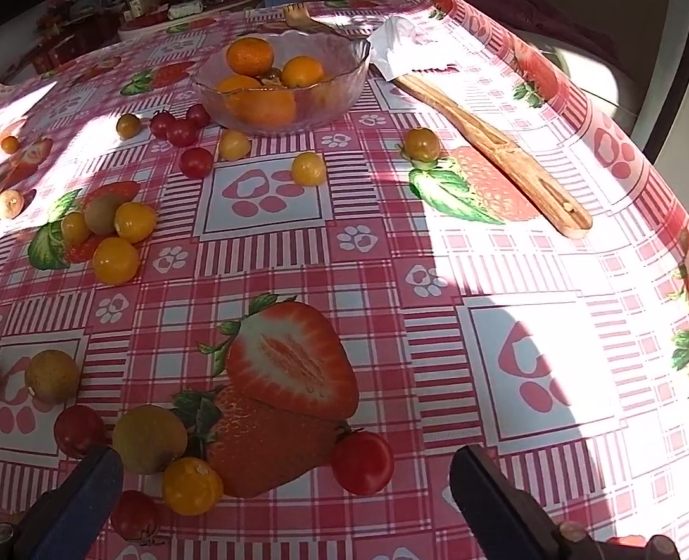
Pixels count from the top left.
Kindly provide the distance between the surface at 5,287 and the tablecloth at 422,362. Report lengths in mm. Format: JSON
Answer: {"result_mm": 254}
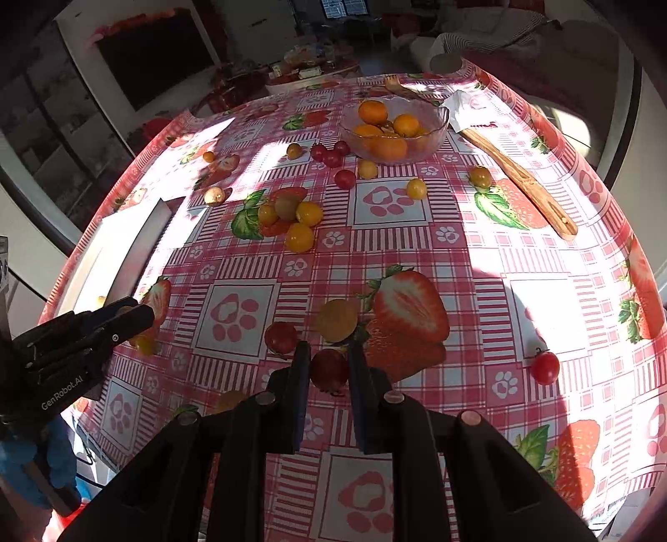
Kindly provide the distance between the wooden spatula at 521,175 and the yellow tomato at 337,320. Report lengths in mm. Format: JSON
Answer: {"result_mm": 249}
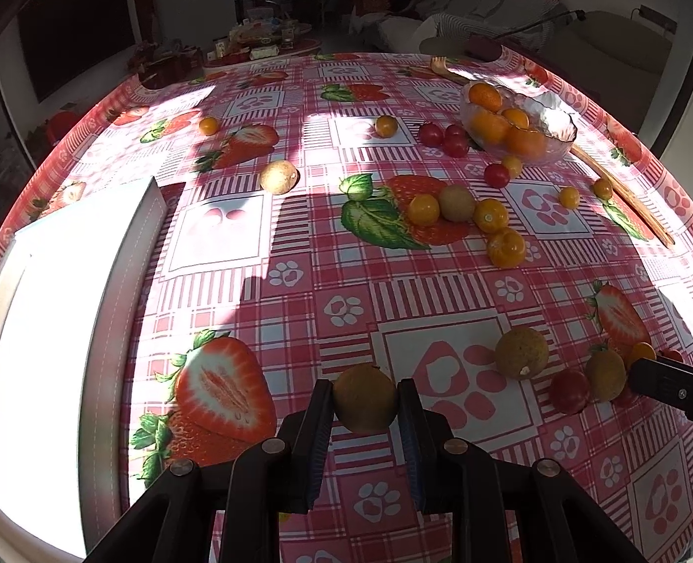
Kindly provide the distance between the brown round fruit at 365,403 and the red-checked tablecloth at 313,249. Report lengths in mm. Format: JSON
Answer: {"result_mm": 102}
